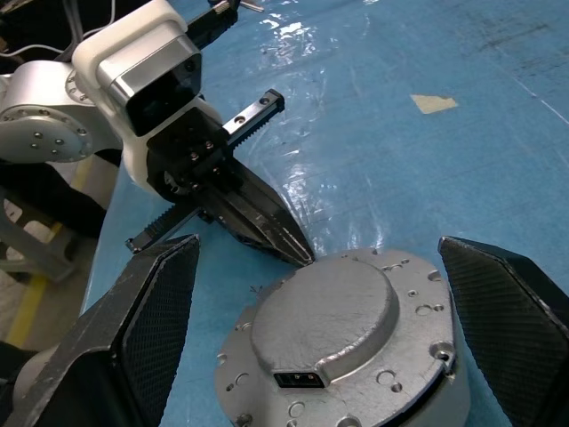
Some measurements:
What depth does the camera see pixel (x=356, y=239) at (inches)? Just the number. 8.2
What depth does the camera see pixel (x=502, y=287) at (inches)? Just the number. 2.9
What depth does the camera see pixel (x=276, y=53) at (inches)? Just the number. 15.7
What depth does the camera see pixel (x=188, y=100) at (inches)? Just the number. 6.9
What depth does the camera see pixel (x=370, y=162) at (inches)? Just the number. 9.7
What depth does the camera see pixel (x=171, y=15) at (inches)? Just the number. 5.7
